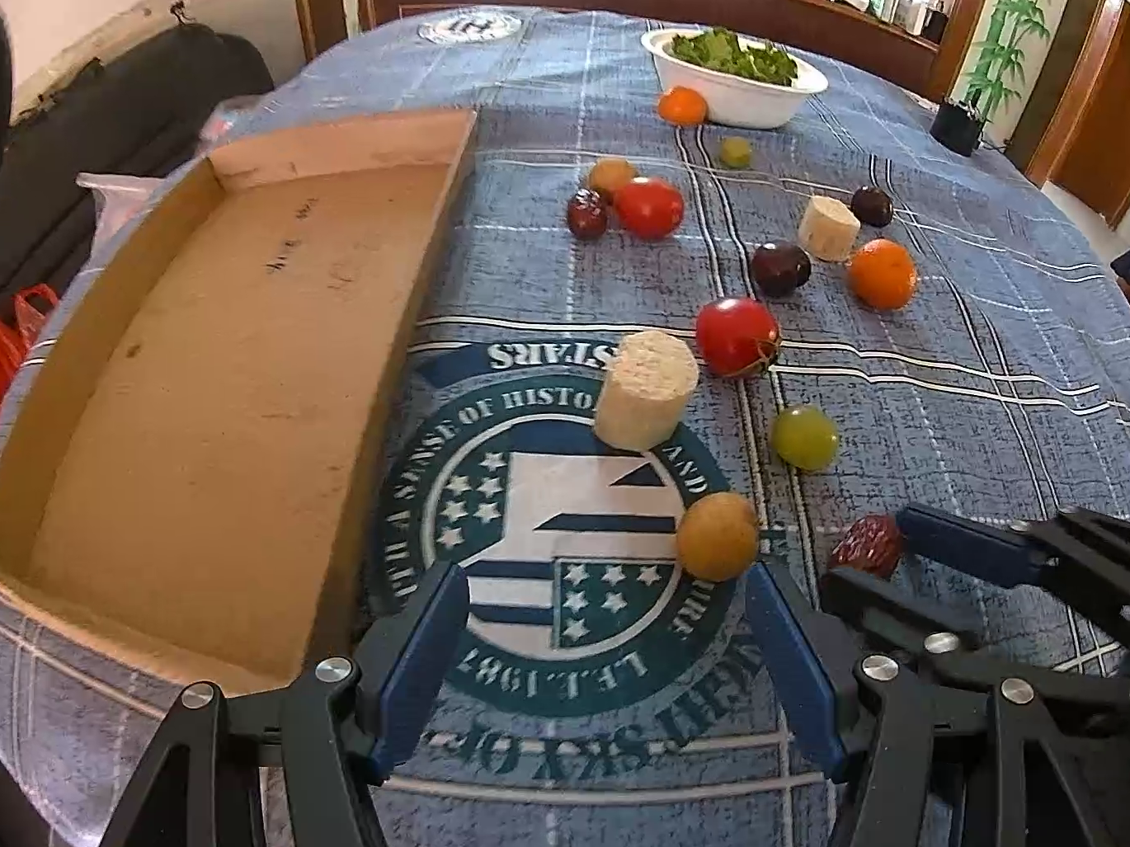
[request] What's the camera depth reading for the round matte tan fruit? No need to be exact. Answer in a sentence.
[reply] Measured from the camera, the round matte tan fruit is 14 cm away.
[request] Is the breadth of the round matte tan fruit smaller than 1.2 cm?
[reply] no
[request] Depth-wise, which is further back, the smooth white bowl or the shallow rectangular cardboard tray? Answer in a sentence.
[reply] Depth comparison of the smooth white bowl and the shallow rectangular cardboard tray: the farther is the smooth white bowl.
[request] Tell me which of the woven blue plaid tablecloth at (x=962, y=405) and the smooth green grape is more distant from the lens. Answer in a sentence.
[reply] Of the two, the woven blue plaid tablecloth and the smooth green grape, the farther is the woven blue plaid tablecloth.
